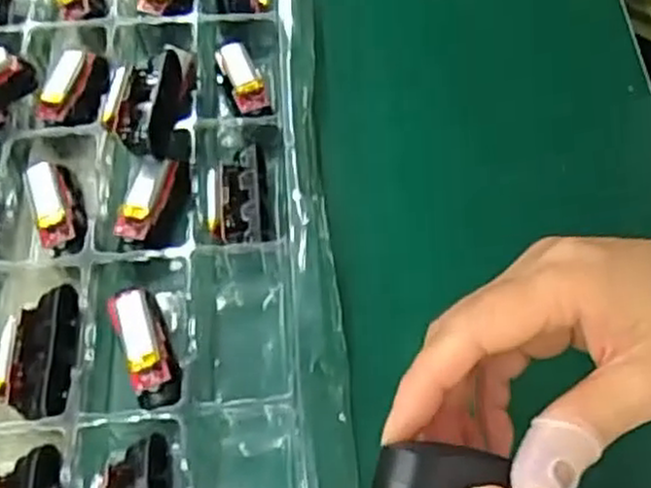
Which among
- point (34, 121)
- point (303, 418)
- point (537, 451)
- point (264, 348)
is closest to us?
point (537, 451)

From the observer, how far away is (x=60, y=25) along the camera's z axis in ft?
1.349

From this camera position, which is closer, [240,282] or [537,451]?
[537,451]

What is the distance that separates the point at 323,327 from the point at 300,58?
0.164 metres

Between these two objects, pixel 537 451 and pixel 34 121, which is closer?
pixel 537 451

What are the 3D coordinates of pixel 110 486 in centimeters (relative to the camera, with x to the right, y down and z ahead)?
(-8.1, 9.2, 30.3)

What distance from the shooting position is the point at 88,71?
400 millimetres

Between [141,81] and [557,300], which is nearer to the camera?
[557,300]

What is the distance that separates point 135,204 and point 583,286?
20.9 centimetres

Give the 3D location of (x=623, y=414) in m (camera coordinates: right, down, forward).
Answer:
(0.091, 0.052, 0.228)

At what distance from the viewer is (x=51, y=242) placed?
13.93 inches

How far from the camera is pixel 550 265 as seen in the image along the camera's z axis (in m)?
0.230

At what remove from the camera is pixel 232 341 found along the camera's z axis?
34.6 cm

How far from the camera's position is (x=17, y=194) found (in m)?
0.366

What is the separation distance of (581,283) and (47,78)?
304mm

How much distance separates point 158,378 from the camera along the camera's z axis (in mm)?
319

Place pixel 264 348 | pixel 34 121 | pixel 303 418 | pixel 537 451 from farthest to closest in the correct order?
pixel 34 121 > pixel 264 348 > pixel 303 418 > pixel 537 451

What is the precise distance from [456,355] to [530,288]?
0.030m

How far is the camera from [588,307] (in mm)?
227

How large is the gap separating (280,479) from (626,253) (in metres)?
0.170

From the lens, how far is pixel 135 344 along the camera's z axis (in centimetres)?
31.9

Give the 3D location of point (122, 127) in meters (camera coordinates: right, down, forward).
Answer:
(-0.092, -0.053, 0.356)
